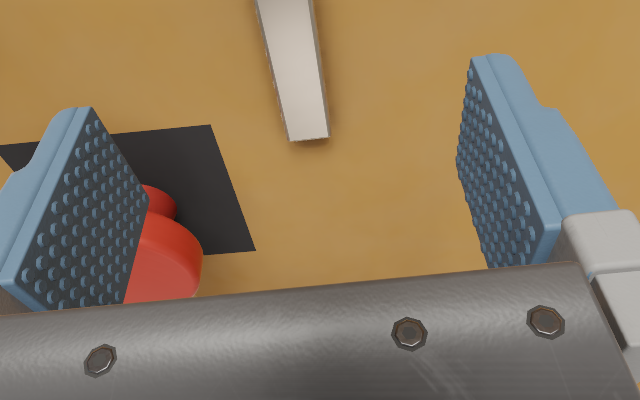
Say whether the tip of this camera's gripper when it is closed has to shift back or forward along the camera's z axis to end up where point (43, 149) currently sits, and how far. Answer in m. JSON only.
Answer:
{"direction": "back", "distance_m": 0.021}

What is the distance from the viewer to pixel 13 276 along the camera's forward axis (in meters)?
0.09

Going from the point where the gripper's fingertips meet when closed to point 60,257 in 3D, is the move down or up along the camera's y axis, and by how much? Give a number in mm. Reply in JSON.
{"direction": "down", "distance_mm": 30}

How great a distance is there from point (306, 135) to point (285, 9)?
63 millimetres

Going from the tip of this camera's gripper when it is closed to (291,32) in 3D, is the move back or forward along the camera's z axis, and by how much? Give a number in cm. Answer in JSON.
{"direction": "forward", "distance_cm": 5.0}

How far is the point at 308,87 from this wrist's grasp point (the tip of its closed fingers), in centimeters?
7.6

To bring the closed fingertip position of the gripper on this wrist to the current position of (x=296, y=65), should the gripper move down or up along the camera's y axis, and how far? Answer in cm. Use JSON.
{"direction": "up", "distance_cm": 3.8}

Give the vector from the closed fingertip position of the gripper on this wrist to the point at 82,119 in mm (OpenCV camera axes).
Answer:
(-50, -2, -15)

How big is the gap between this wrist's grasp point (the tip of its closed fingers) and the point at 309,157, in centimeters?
11.4

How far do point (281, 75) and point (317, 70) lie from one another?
0.050 ft

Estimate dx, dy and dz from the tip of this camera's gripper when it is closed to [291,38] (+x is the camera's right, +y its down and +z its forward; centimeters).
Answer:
(-0.2, -4.6, 5.2)

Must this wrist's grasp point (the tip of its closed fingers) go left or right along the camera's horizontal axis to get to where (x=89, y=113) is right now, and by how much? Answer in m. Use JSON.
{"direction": "left", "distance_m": 0.049}

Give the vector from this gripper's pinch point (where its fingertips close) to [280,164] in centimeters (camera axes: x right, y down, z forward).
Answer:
(-1.2, -0.1, 11.7)

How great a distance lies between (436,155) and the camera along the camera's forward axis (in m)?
0.24

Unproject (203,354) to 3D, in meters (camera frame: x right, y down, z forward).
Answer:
(-0.016, 0.021, 0.064)

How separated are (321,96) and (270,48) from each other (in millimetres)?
31

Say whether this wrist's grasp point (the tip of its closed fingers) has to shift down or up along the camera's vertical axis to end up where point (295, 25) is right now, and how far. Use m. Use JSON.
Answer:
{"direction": "up", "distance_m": 0.049}

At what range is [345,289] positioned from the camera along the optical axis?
68 millimetres

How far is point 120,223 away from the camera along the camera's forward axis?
12.6cm

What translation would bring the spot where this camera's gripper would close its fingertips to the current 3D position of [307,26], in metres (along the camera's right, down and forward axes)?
(0.004, -0.049, 0.048)
